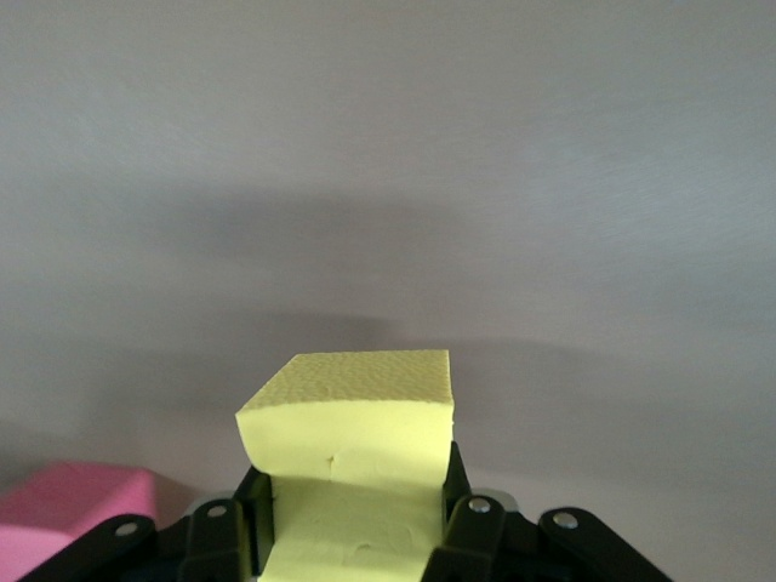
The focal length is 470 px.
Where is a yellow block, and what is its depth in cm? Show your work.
Location: (348, 431)
Edges: (256, 466), (446, 466)
Span in pixels = 446 - 256 = 190 px
True span ≈ 5.2 cm
Depth = focal length * true span / span in pixels = 470 * 5.2 / 190 = 12.9 cm
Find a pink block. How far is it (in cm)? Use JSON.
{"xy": [66, 497], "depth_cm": 25.1}
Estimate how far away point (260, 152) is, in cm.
23.3
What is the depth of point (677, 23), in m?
0.20
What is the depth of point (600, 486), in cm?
24.3
